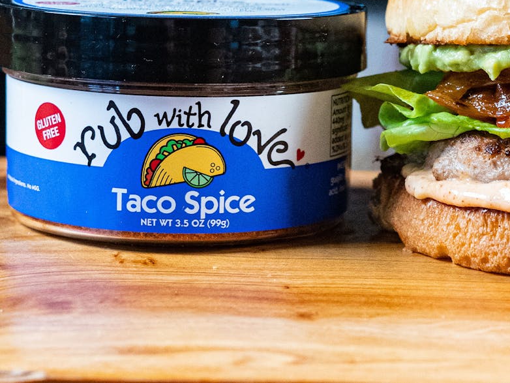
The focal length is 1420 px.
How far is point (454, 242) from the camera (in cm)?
37.2
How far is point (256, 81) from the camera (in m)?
0.369
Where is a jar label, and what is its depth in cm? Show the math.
Location: (177, 159)
Opposite edges: (8, 154), (347, 164)
Apparent span = √((347 - 8)² + (164 - 154)²) = 339 px
Physical span ≈ 8.9 cm
Depth = focal length × physical span / apparent span = 1420 × 8.9 / 339 = 37.3 cm
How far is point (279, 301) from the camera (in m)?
0.345
